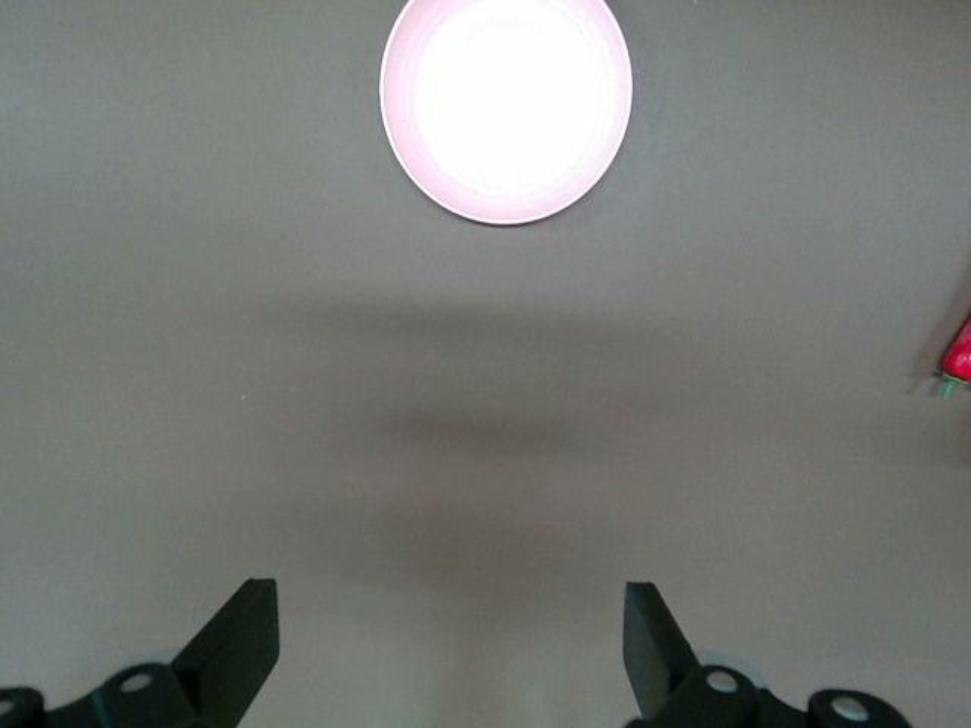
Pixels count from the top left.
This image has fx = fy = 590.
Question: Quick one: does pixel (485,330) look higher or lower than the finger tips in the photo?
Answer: higher

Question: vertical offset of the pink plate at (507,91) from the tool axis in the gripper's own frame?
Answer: 26.0 cm up

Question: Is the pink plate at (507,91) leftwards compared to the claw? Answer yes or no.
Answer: no

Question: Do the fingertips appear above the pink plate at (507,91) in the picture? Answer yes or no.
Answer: no

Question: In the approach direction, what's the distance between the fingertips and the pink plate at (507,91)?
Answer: 33.3 cm

